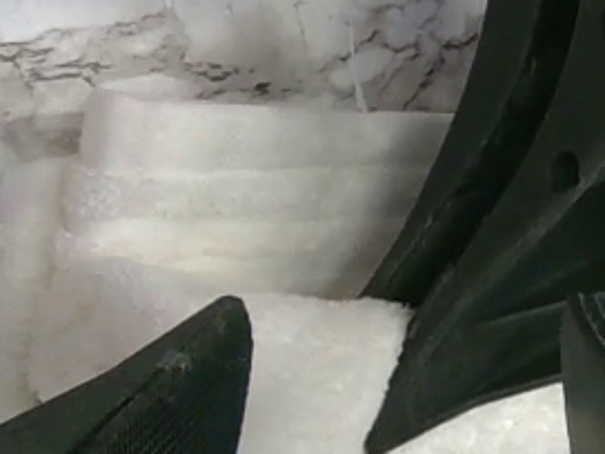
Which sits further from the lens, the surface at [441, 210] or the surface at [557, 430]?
The surface at [557, 430].

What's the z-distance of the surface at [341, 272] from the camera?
25.4 cm.

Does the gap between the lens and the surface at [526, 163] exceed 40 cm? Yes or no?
No.

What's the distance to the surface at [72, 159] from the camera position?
23.0 cm.

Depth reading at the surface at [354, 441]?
23.1 cm.

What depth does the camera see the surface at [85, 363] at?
21.3 cm.

